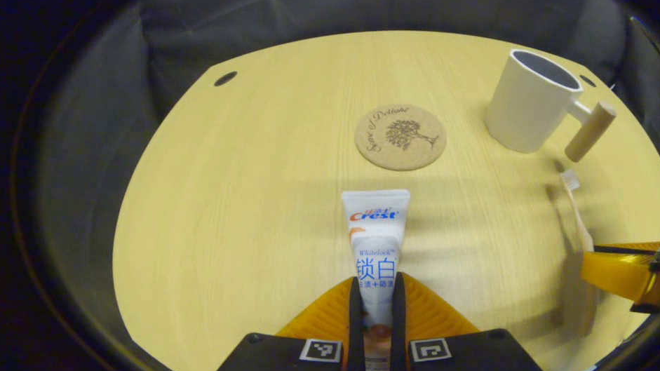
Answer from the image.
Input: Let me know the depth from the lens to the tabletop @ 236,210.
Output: 0.223 metres.
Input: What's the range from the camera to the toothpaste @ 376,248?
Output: 0.129 metres.
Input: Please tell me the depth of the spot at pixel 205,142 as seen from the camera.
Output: 0.303 metres.
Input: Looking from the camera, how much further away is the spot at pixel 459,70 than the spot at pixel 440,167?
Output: 0.085 metres.
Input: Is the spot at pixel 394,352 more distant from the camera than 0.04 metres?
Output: Yes.
